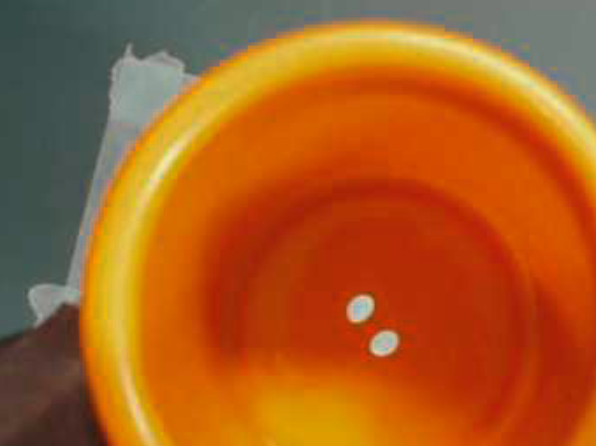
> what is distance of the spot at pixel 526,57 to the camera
roughly 22.4 centimetres
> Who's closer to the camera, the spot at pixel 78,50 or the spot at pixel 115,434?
the spot at pixel 115,434
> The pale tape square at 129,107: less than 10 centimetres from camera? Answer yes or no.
no
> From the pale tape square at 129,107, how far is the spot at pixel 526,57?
roughly 7.9 centimetres
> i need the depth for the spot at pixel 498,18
roughly 22.4 centimetres
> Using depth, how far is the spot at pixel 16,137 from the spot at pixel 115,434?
roughly 12.4 centimetres
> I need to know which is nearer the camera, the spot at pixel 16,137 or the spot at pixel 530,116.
the spot at pixel 530,116
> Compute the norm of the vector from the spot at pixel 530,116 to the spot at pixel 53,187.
roughly 12.7 centimetres
